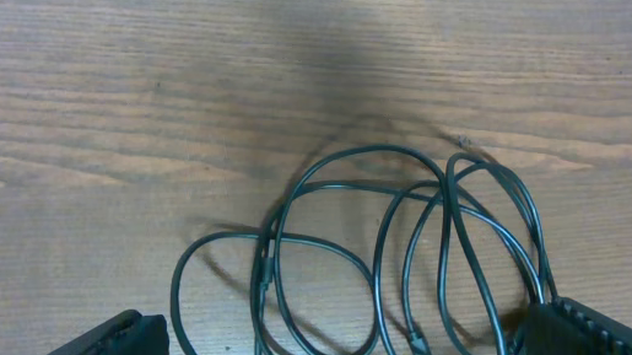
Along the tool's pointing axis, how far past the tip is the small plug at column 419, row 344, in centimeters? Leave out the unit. 13.1
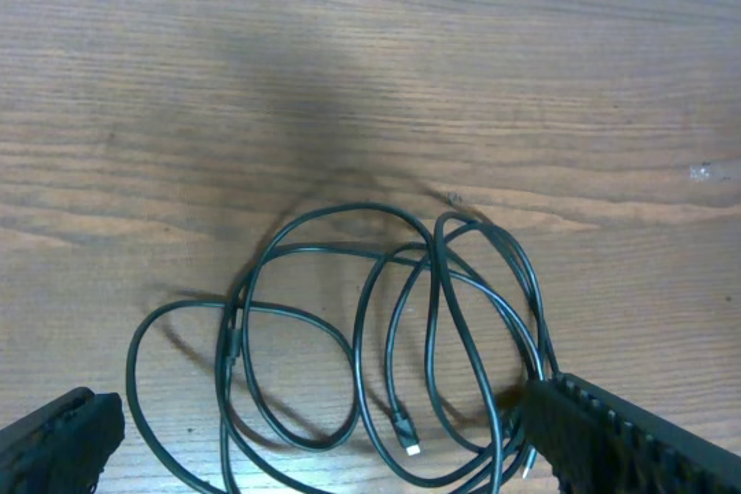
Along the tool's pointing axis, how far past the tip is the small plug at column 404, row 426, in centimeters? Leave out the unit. 13.0
